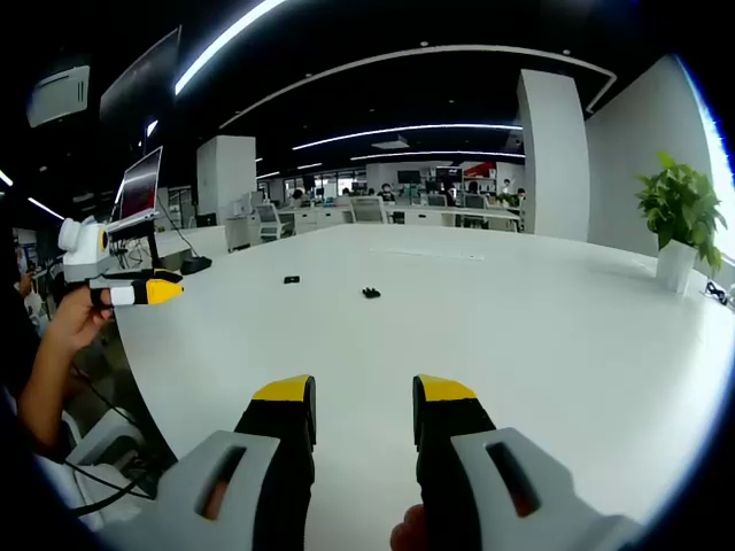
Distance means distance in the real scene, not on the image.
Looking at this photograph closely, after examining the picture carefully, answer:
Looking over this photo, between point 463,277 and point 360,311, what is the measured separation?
0.711ft

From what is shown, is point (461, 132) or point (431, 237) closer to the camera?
point (431, 237)

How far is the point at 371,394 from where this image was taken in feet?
0.576

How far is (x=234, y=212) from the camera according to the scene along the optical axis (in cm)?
425.0

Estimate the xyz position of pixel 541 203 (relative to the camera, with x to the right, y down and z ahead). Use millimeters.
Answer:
(1881, -775, 2030)

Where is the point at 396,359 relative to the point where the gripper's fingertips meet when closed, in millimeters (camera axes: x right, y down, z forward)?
(17, 23, 89)

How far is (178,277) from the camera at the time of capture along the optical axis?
0.915 feet

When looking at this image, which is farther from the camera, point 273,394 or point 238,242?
point 238,242

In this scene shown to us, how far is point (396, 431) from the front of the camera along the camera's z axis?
139 millimetres

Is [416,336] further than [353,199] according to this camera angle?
No

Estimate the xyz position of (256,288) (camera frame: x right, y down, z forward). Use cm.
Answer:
(-19.9, 2.4, 40.8)

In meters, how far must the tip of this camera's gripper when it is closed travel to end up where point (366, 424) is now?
0.053

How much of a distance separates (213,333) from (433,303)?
0.298m

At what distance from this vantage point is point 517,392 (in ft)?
0.507

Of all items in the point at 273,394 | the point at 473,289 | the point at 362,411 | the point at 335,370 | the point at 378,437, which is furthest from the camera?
the point at 473,289

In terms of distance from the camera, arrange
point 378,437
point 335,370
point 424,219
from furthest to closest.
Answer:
point 424,219
point 335,370
point 378,437

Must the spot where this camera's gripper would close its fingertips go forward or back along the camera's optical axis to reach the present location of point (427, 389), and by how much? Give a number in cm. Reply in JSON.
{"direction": "back", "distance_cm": 3.8}

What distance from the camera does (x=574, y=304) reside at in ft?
0.899

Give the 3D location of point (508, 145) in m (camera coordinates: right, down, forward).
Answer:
(3.385, -3.124, 4.461)

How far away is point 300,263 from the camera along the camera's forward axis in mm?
557

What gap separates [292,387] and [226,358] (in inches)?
6.70

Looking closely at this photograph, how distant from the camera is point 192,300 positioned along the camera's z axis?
360 millimetres

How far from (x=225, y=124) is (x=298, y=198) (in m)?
2.388

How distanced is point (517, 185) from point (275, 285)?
6.164m

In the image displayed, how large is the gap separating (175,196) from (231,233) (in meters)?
2.198

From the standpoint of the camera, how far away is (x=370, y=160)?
5.229 metres

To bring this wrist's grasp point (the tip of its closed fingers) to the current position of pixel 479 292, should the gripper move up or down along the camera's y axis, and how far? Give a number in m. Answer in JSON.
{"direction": "up", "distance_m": 0.030}
